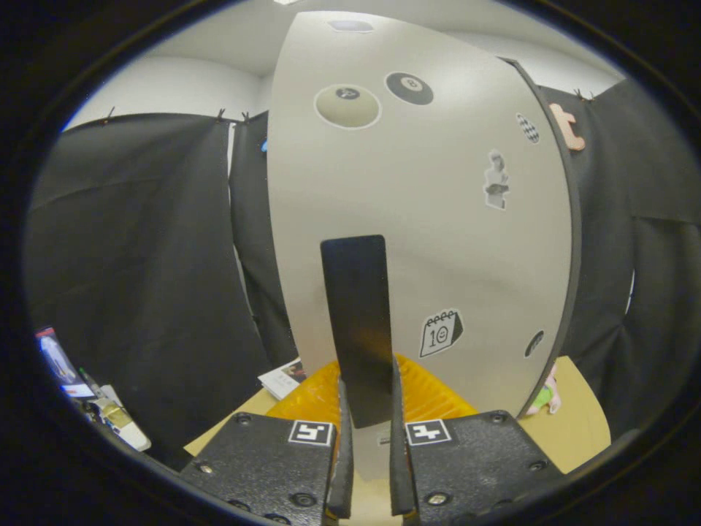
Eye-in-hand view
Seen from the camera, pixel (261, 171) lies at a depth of 0.973 m.
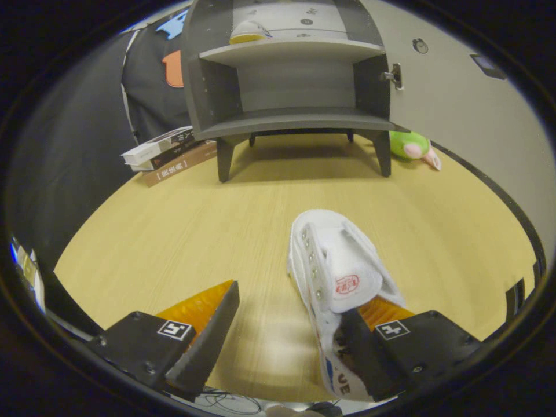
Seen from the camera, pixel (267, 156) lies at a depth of 0.471 m.
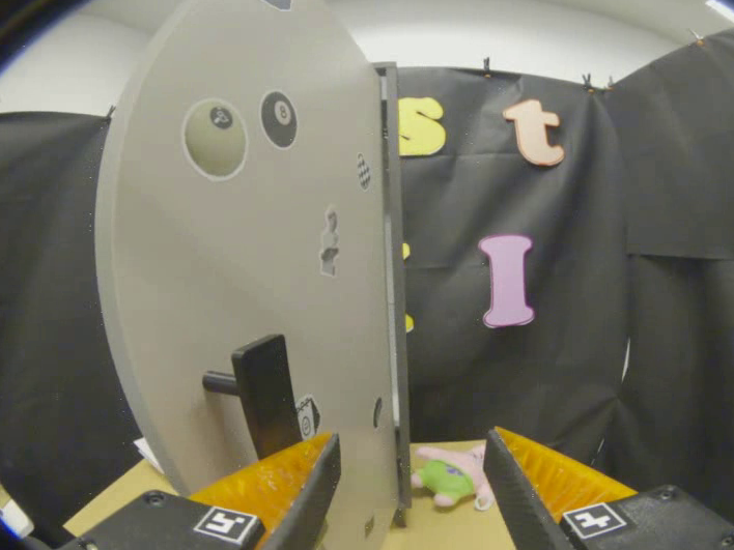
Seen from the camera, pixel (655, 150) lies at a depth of 0.635 m.
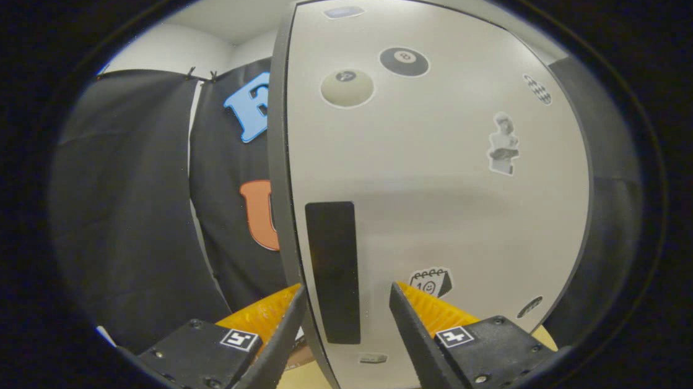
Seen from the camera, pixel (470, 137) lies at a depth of 0.143 m.
